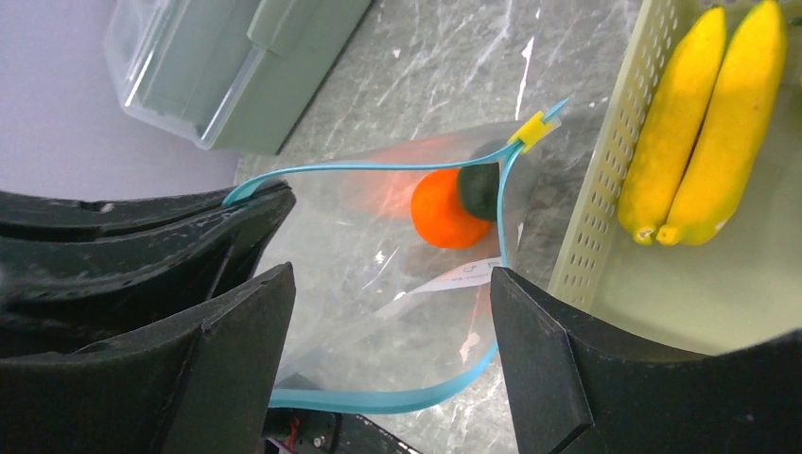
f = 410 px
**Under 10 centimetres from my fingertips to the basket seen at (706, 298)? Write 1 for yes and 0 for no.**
0

